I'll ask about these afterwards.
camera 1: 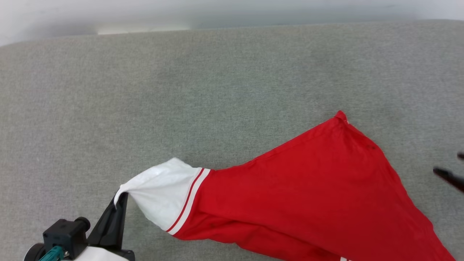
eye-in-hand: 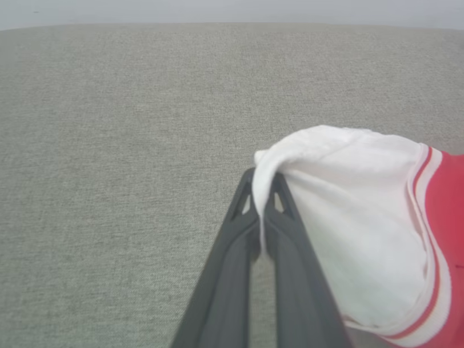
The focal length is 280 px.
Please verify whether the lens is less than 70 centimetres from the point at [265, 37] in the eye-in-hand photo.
Yep.

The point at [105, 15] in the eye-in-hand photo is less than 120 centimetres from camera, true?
Yep.

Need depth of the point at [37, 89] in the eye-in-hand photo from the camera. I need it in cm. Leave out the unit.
29.2

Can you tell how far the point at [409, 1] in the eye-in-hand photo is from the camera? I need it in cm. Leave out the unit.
52.1

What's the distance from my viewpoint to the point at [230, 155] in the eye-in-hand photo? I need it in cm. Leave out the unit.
22.8

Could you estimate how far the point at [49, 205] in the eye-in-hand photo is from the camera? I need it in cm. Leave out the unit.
21.1

